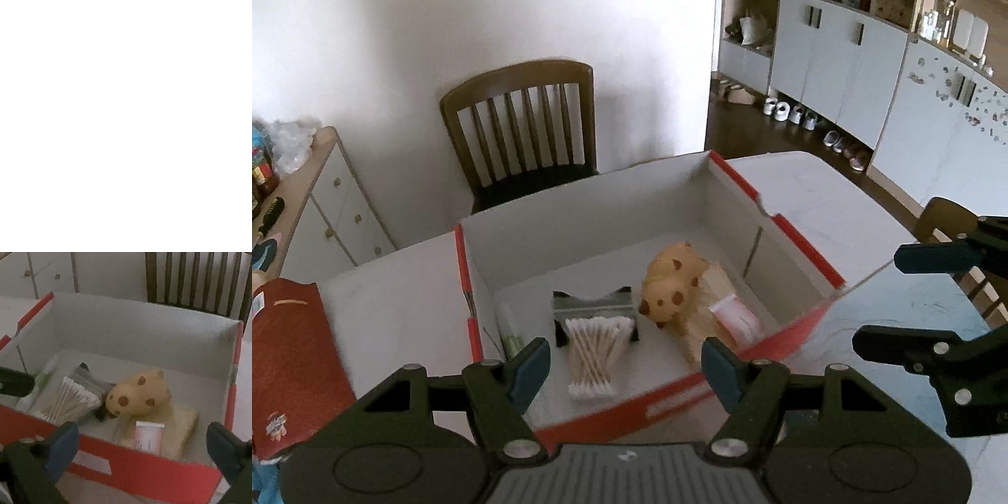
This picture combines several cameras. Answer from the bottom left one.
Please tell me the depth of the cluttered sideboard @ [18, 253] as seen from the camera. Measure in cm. 87.7 centimetres
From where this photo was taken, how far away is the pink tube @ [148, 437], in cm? 29.5 centimetres
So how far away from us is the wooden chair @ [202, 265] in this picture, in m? 1.066 metres
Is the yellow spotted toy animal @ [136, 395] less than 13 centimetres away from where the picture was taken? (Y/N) N
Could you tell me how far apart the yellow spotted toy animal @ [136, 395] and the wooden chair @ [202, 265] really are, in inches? 35.8 inches
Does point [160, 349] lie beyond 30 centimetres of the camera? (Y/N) Y
